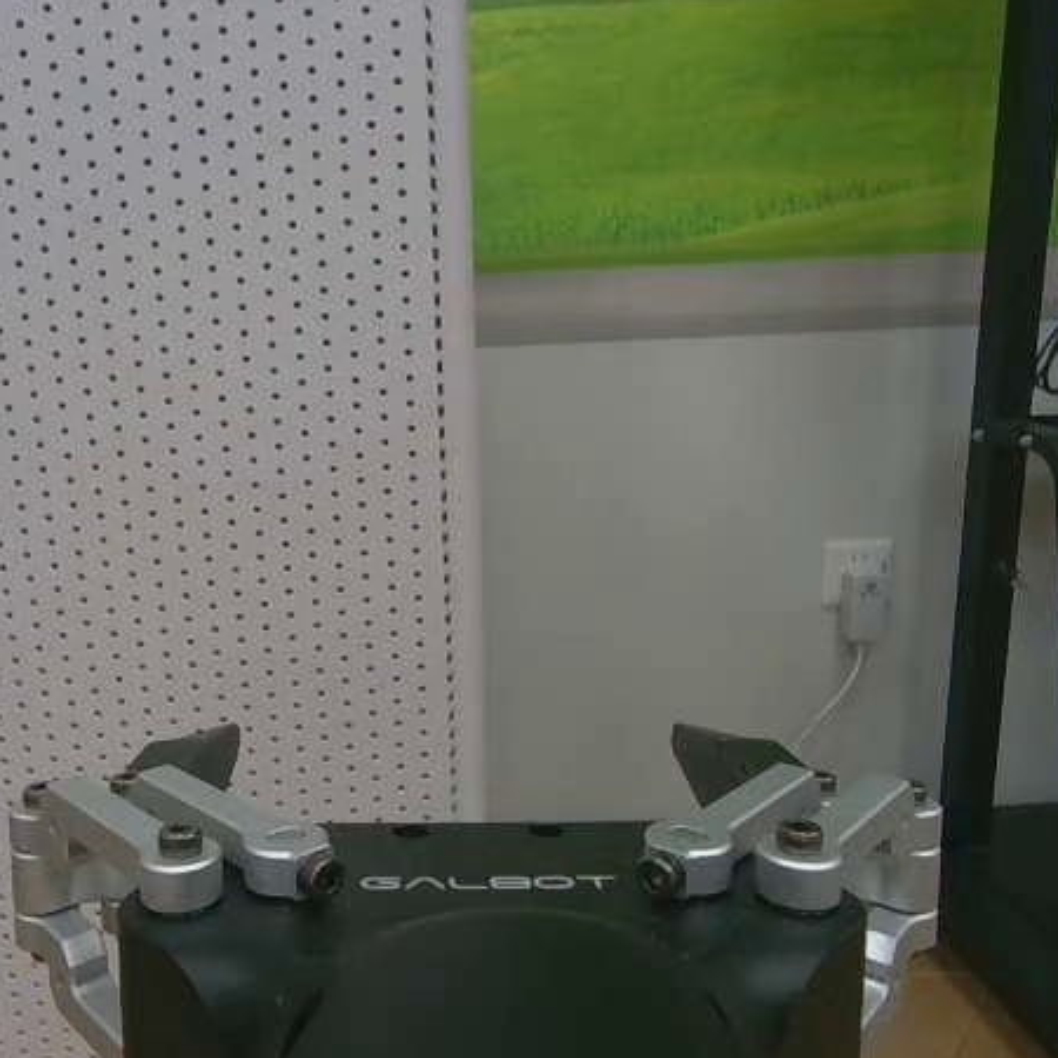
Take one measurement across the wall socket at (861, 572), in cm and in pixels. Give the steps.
Physical size ≈ 8.5 cm
Endpoints: (824, 572), (892, 572)
Apparent size = 892 - 824 = 68 px
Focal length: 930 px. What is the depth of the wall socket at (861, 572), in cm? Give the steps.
Depth = focal length * physical size / apparent size = 930 * 8.5 / 68 = 116.2 cm
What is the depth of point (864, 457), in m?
1.136
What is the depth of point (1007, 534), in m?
1.000
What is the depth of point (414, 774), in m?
0.647
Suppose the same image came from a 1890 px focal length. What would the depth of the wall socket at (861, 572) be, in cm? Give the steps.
Depth = focal length * physical size / apparent size = 1890 * 8.5 / 68 = 236.2 cm
